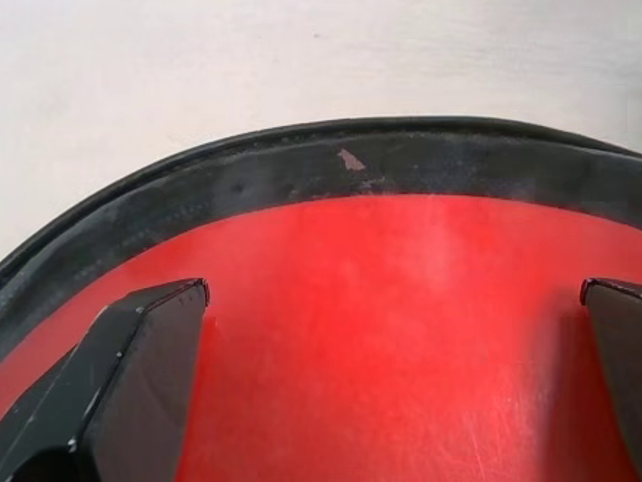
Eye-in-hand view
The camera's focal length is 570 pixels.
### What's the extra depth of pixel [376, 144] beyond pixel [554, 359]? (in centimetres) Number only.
2.9

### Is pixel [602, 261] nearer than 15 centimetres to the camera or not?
Yes.

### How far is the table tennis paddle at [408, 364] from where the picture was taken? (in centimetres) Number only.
10.2

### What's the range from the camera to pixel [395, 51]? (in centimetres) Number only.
19.1

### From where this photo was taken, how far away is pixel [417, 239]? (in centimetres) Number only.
11.8

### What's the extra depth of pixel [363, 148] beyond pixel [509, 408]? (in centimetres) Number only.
3.4

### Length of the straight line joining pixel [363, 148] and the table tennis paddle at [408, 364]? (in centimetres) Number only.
5.1

